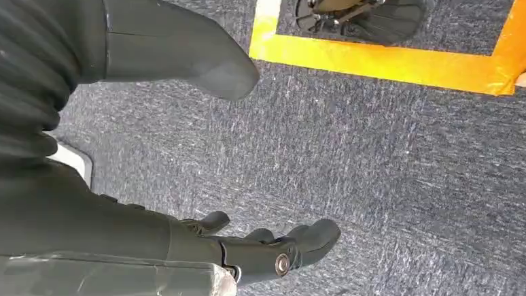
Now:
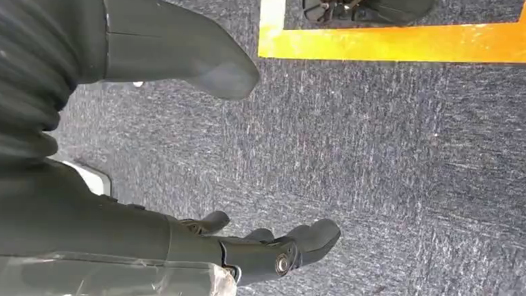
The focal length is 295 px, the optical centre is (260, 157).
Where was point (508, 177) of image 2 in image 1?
[467, 198]
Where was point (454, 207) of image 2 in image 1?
[417, 222]
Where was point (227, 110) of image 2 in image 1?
[214, 106]
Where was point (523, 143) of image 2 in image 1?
[483, 169]
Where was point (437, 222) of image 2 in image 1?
[400, 234]
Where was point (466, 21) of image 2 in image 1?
[445, 49]
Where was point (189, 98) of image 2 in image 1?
[178, 89]
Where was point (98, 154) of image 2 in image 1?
[82, 135]
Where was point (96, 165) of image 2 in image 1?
[79, 145]
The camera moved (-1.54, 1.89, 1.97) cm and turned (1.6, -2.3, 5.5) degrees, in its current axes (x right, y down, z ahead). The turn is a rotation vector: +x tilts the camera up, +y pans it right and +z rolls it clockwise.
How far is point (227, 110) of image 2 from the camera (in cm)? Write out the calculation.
Same point in image 1: (214, 106)
Lens distortion: small
Corrected for the turn = (214, 106) rotated by (-1.6, 2.3, -5.5) degrees = (222, 119)
Shift in y = 119 - 110 = 9 px, too small to triangulate
Estimated depth ~ 73.9 cm
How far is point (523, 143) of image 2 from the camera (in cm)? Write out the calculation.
Same point in image 1: (483, 169)
Lens distortion: small
Corrected for the turn = (483, 169) rotated by (-1.6, 2.3, -5.5) degrees = (503, 155)
Shift in x = 503 - 523 = -20 px
Pixels from centre = 503 - 260 = 243 px
Depth = (focal length * move right - pixels from centre * move ahead) / shift = (295 * (-1.54) - 243 * 1.97) / (-20) = (-454.3 - 478.71) / (-20) = -933.01 / (-20) = 46.7 cm
